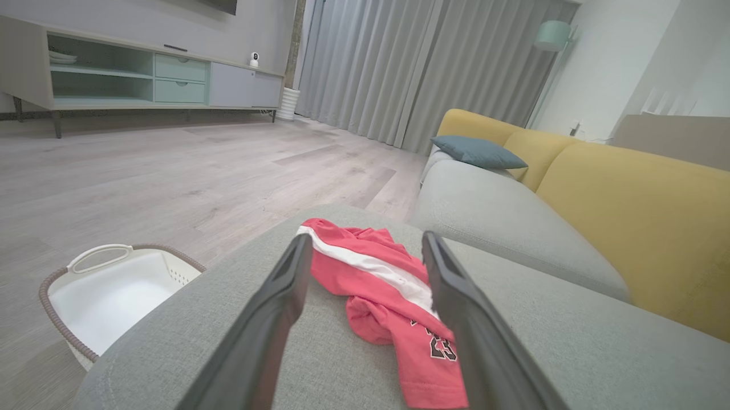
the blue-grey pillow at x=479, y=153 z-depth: 5.7 feet
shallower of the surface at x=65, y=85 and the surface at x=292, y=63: the surface at x=65, y=85
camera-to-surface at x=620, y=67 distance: 5.6 feet
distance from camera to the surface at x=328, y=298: 1.0 feet
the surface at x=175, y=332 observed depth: 0.8 feet
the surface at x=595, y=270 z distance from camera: 2.3 feet
